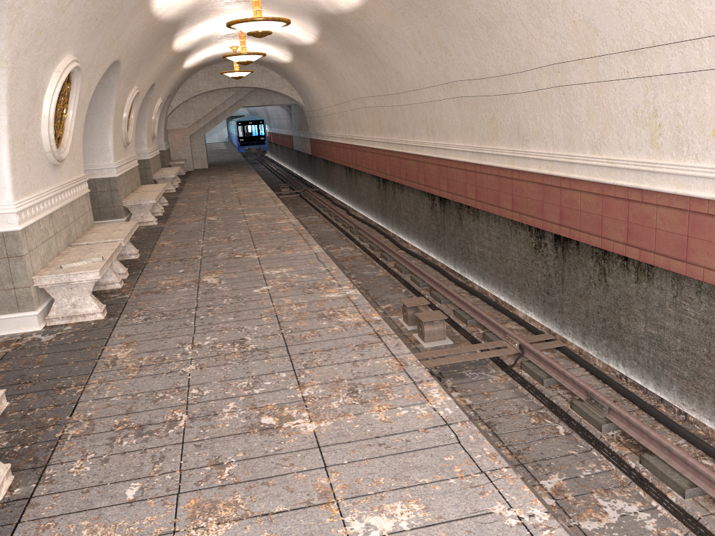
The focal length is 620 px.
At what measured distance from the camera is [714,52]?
4.47 meters

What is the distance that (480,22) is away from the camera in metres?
7.44

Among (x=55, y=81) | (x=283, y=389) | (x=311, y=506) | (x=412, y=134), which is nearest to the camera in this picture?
(x=311, y=506)

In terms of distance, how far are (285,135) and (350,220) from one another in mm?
19642

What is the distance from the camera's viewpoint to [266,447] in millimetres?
3522

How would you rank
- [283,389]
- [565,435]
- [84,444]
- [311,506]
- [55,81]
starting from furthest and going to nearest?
[55,81]
[565,435]
[283,389]
[84,444]
[311,506]

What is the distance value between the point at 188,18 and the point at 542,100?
25.0ft

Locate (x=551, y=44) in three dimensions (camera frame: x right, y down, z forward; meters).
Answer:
(1.99, -2.30, 6.36)

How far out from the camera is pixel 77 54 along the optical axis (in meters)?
7.14

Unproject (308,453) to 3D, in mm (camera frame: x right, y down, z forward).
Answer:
(-272, 1026, 3427)

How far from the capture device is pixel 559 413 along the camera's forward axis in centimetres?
591

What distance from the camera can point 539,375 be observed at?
6392 mm

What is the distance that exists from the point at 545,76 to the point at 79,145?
6086 mm

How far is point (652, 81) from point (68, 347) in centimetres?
548

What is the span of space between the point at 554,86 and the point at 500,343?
2.94 metres

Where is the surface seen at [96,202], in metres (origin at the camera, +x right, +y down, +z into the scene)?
(-4.81, -1.22, 11.41)

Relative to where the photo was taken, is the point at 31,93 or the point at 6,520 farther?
the point at 31,93

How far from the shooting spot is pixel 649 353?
19.6ft

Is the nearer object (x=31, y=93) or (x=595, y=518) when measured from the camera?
(x=595, y=518)

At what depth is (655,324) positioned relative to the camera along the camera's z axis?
5825mm

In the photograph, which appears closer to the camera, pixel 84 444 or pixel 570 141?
pixel 84 444

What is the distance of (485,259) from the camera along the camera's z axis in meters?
9.54

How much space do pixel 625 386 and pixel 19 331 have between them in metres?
5.93
